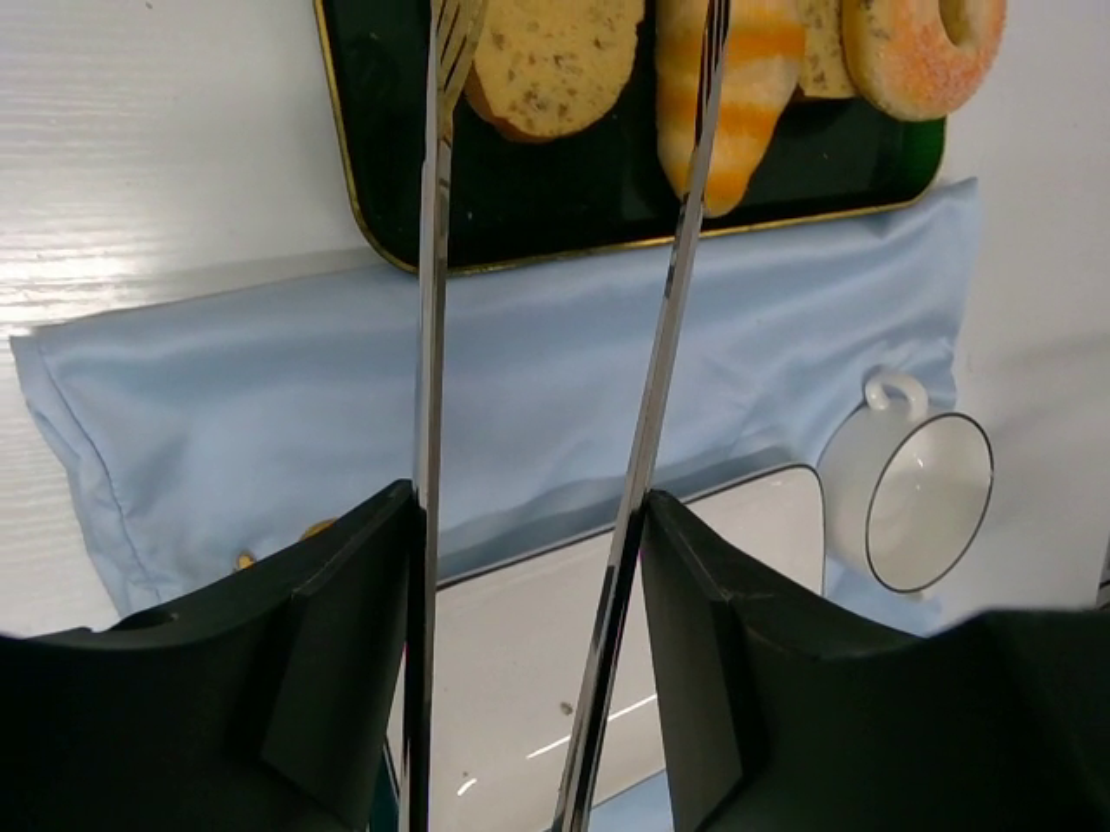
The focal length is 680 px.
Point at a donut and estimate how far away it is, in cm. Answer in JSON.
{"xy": [920, 52], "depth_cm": 28.9}
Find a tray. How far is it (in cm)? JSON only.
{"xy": [587, 191], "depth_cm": 29.5}
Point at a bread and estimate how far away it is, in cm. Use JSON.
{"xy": [552, 59], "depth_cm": 25.0}
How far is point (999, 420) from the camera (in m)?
0.48
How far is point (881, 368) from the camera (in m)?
0.39
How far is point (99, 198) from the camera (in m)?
0.22
